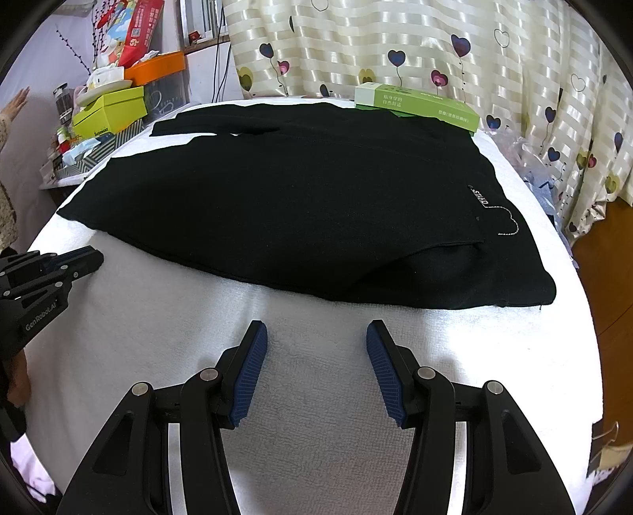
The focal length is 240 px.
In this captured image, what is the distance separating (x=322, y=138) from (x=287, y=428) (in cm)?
27.1

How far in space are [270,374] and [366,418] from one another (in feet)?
0.17

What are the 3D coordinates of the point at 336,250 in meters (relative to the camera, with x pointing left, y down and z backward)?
(-0.013, -0.008, -0.143)

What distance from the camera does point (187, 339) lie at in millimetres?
120

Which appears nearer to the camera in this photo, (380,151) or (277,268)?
(277,268)

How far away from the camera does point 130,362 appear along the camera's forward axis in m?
0.11

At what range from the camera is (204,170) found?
0.22 meters

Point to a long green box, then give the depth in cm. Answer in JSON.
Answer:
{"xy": [415, 105], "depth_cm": 34.3}

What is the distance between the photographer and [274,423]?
94mm

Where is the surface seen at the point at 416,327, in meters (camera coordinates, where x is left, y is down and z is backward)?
(-0.055, 0.034, -0.122)

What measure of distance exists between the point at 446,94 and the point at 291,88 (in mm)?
404

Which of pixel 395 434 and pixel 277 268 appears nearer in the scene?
pixel 395 434

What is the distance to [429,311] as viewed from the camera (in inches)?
5.00

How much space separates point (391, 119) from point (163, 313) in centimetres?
38.6

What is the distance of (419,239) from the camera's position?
0.14 m

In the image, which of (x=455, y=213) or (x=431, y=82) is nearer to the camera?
(x=455, y=213)

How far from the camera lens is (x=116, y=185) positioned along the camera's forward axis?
23.3 centimetres

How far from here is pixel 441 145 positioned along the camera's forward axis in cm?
25.6
